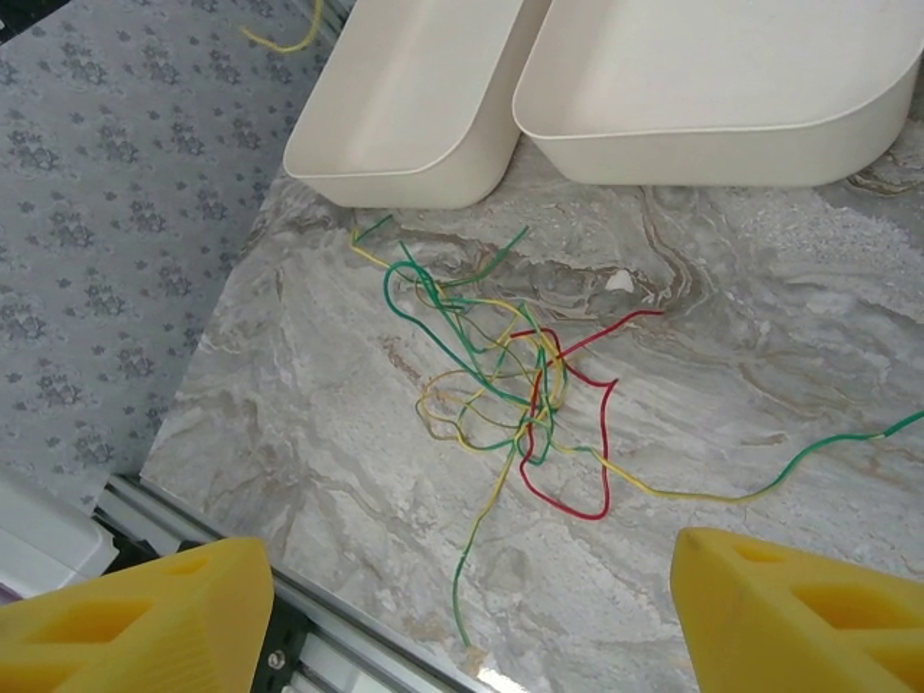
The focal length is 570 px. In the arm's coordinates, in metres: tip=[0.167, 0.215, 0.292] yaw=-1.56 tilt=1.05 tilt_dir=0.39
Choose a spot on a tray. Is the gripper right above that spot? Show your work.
Tray: at (708, 93)
Going straight down, the gripper lands at: (755, 617)
Offset right in the image ~ 0.058 m, after correcting for the viewing angle (in raw pixels, the point is left of the landing spot)
Offset up in the image ~ 0.361 m
Image right, in the arm's axes = (cos(yaw), sin(yaw)) = (cos(-1.56), sin(-1.56)) = (0.011, -1.000)
Image up, in the arm's axes = (-sin(yaw), cos(yaw)) = (1.000, 0.011)
Move = offset right * image right + offset up * image up = 0.058 * (0.011, -1.000) + 0.361 * (1.000, 0.011) = (0.362, -0.054) m
Goal = tip + move = (0.167, 0.215) + (0.362, -0.054) = (0.529, 0.161) m
Distance to move = sqrt(0.362**2 + (-0.054)**2) = 0.366 m
Lined up (within 0.02 m)? 0.366 >= 0.02, so no
